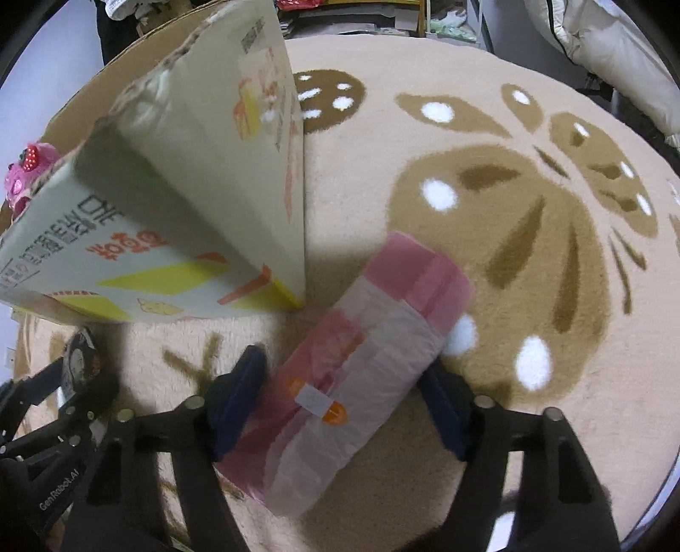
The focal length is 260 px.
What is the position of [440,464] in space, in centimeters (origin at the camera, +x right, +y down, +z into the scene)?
(4.6, 8.3, 9.2)

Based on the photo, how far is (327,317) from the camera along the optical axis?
0.334 ft

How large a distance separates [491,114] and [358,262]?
0.178 metres

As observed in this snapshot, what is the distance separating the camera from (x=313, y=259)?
0.430ft

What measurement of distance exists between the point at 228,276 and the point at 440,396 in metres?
0.080

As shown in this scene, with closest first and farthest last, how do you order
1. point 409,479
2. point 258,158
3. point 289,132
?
1. point 258,158
2. point 409,479
3. point 289,132

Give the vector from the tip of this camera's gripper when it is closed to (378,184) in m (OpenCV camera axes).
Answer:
(0.021, -0.092, 0.013)

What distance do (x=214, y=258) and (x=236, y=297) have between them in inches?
1.39

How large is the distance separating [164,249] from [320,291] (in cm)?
8.0

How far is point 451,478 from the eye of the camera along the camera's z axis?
8.8 centimetres

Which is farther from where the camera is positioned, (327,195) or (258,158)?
(327,195)

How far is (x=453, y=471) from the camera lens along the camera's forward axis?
0.293 feet

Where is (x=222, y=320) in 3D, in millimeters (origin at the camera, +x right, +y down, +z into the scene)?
(-61, 20, 126)

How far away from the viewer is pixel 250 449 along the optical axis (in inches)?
3.42

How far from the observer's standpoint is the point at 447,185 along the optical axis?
0.449 ft

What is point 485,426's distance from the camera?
0.060 meters

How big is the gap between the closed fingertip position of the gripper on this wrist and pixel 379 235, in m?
0.063

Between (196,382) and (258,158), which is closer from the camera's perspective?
(258,158)

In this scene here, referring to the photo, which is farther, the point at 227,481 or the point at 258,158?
the point at 227,481

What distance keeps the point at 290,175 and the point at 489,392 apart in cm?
13.5

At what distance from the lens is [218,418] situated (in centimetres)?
6.8

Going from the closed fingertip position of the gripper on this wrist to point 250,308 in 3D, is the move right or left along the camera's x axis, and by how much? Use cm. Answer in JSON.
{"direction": "left", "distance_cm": 4.0}

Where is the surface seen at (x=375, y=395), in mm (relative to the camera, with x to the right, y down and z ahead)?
(13, 42, 90)

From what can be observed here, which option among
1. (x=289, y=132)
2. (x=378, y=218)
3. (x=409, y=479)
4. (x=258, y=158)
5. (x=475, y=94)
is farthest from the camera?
(x=475, y=94)

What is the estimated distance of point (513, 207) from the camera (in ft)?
0.419

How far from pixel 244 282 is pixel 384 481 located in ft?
0.342

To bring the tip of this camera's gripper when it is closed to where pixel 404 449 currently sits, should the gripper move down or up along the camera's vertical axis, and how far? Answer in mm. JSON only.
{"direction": "down", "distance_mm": 38}
